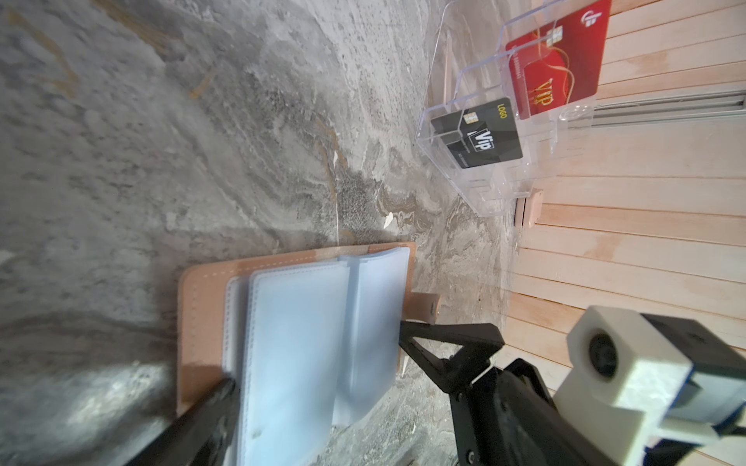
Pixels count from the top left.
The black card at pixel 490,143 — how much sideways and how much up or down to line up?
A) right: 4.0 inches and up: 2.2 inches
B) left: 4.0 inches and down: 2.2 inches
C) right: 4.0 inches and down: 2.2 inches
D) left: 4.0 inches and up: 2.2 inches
A
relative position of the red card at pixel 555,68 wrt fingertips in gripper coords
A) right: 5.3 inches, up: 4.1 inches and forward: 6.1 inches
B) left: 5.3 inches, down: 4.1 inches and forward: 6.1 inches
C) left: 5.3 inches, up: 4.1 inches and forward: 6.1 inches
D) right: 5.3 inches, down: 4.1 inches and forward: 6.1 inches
A
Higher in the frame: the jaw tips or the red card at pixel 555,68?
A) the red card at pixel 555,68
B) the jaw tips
A
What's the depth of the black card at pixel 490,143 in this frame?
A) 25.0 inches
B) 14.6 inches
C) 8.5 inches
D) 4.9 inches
C
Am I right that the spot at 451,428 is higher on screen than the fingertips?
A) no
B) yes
A
